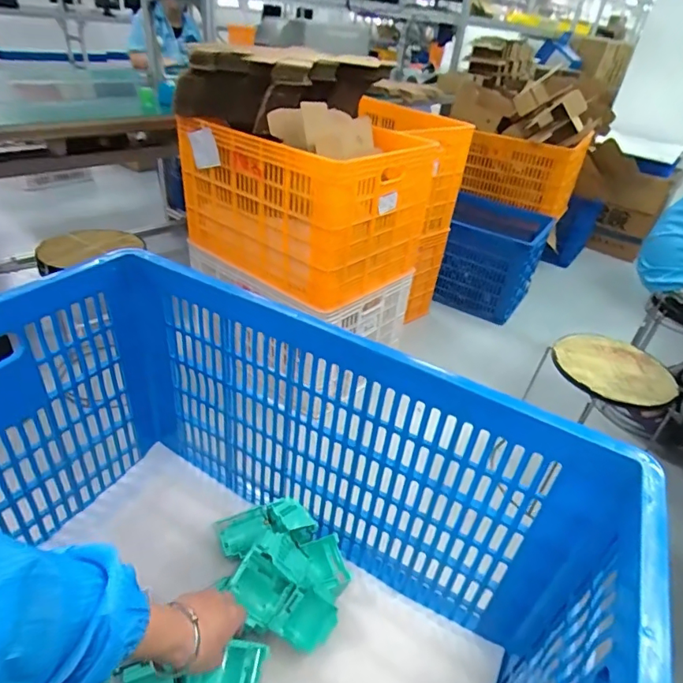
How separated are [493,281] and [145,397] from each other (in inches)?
70.22

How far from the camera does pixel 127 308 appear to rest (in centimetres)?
67.1

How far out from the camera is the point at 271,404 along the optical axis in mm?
655

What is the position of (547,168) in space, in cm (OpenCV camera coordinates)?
(102.4, -86.0, 237.6)

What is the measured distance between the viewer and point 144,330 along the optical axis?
69.7 centimetres

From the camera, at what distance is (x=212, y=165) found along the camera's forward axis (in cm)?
139.1

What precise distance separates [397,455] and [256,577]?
256 millimetres

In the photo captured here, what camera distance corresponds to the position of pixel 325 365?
572mm

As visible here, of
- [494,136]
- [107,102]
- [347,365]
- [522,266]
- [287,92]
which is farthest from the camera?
[494,136]

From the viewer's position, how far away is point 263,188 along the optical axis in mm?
1310

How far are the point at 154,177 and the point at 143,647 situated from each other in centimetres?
253.4

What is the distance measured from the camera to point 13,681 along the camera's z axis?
11.76 inches

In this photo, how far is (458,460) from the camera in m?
0.535

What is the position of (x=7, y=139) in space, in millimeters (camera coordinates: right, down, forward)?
(-993, -601, 1422)

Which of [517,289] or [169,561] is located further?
[517,289]

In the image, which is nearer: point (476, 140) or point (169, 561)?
point (169, 561)

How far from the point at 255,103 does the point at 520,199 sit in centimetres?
172.3

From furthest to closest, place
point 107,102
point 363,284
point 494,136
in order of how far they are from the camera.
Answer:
point 494,136
point 107,102
point 363,284

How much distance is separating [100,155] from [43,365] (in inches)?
70.52

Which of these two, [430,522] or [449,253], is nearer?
[430,522]

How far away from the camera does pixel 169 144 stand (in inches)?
80.21

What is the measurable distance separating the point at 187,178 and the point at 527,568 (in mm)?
1418

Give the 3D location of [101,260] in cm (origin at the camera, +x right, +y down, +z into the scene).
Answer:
(-31.5, -10.6, 62.7)
